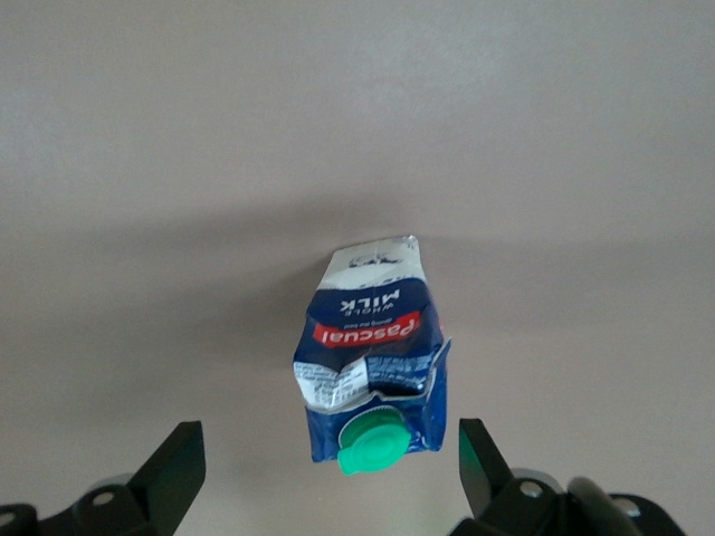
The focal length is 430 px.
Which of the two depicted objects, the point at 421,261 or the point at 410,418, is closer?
the point at 410,418

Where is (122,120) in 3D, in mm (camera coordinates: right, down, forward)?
(-191, -120, 344)

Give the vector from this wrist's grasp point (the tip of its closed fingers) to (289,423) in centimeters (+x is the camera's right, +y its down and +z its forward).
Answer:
(-6.0, 9.5, 26.9)

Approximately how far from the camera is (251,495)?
46.2 centimetres

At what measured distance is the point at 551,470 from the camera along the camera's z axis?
448mm

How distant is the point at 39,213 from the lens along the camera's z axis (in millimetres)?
368

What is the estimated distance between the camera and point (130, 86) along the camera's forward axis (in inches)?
13.23

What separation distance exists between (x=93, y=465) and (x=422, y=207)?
17.01 inches

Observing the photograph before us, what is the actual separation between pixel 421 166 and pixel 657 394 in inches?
12.71

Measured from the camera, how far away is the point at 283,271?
0.38 meters

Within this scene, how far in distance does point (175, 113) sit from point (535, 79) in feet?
0.93

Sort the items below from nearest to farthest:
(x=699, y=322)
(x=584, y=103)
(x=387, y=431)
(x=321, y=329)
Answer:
(x=387, y=431) < (x=321, y=329) < (x=584, y=103) < (x=699, y=322)

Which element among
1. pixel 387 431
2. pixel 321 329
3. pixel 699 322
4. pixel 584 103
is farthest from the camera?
pixel 699 322

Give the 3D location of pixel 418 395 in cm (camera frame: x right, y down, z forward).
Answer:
(2.5, 5.5, 18.8)

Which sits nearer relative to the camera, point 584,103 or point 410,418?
point 410,418

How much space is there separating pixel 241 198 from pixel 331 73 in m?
0.12

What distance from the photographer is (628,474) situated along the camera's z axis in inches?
17.65

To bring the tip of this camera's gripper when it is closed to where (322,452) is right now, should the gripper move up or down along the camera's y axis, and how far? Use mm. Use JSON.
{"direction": "down", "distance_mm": 29}

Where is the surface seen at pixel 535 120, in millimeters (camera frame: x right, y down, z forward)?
(139, -119, 341)

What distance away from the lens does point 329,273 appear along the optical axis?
310 mm

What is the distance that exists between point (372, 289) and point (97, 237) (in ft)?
0.86

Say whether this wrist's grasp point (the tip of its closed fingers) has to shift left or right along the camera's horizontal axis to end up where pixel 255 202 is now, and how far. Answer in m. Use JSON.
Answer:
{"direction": "left", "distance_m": 0.077}

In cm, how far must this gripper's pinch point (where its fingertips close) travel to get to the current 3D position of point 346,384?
2.5

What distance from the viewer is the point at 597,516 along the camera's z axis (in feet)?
0.32

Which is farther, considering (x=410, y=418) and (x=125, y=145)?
(x=125, y=145)

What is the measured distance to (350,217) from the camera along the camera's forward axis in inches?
14.43

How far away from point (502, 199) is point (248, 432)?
13.04 inches
